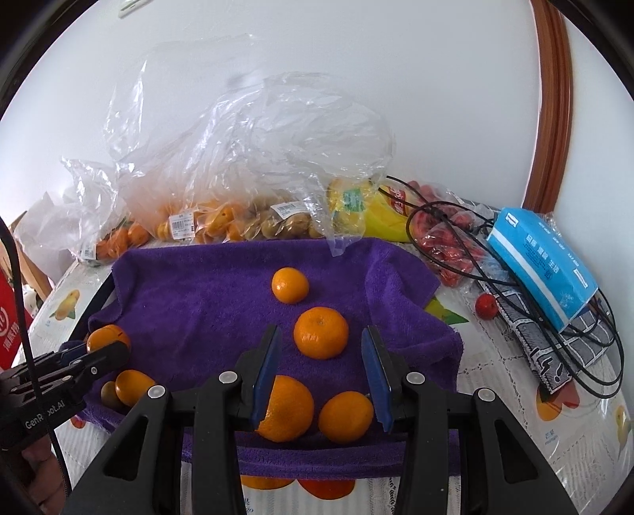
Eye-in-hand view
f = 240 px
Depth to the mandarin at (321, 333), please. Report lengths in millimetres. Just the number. 171
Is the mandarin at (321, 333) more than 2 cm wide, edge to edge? Yes.
